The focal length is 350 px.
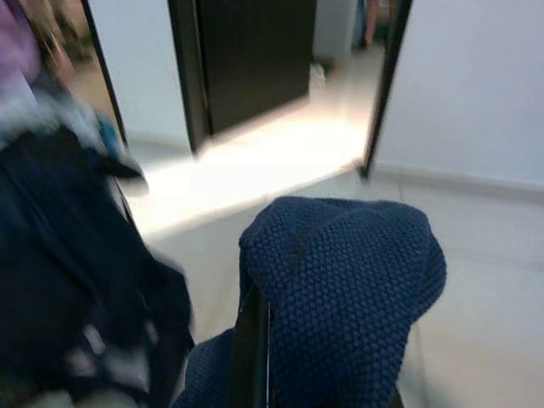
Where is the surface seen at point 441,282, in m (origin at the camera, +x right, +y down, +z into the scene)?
(0.038, 0.018, 0.077)

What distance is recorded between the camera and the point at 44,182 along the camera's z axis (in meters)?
0.346

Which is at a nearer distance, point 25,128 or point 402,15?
point 25,128

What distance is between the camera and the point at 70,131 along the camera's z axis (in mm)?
428

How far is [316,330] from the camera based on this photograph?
6.1 cm

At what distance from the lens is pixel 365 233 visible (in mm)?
77

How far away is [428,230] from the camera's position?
0.083 m

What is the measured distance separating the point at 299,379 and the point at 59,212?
1.199 ft

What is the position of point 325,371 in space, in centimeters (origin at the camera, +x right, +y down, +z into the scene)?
(0.9, 2.9, 6.0)

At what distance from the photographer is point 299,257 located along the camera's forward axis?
72mm

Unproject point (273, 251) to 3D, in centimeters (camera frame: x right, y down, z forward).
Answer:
(0.0, 1.0, 7.4)

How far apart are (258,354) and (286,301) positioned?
1.0 centimetres

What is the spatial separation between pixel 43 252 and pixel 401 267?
378mm

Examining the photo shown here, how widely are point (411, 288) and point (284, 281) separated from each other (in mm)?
25

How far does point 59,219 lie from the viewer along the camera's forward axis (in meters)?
0.352

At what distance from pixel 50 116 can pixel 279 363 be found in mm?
503

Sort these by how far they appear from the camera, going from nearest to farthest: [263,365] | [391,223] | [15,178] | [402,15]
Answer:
1. [263,365]
2. [391,223]
3. [15,178]
4. [402,15]

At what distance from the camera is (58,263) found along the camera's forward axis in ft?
1.171

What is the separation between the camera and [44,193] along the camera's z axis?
1.129 feet

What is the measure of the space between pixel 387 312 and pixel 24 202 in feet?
1.238

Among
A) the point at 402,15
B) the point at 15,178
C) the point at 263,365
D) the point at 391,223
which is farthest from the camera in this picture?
the point at 402,15

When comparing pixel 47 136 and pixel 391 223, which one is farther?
pixel 47 136
